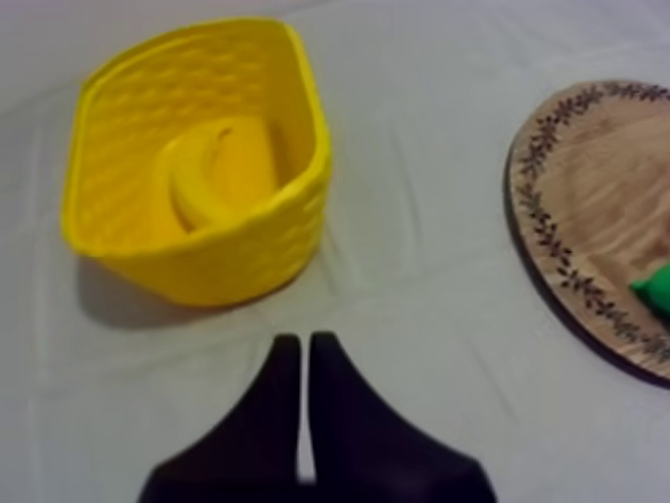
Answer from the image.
| the banana @ (205, 174)–the spot at pixel (610, 311) distance (m) | 0.367 |
| closest to lens, the spot at pixel (199, 304) or the spot at pixel (230, 142) | spot at pixel (199, 304) |
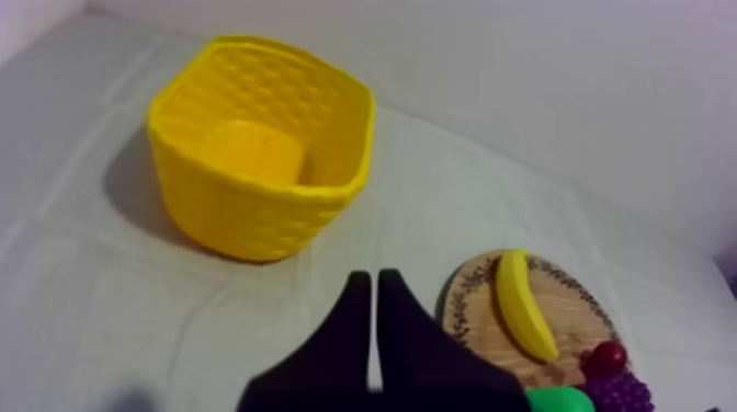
| the wooden board @ (569, 313)–the bare cloth @ (98, 319) distance (m) | 0.551 |
| closest to lens, the wooden board @ (569, 313) or the spot at pixel (659, 195) | wooden board @ (569, 313) |
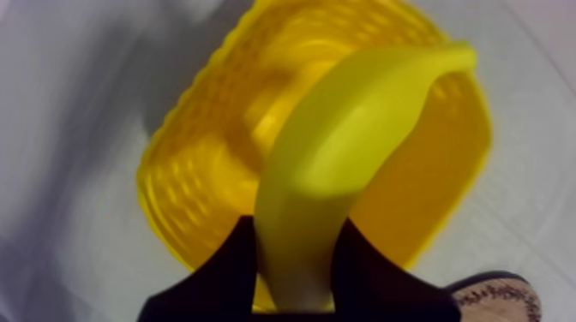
| the spot at pixel (513, 65)–the spot at pixel (81, 31) distance (m) | 0.497 |
| closest to lens, the spot at pixel (309, 80) or the spot at pixel (432, 211) | spot at pixel (432, 211) |
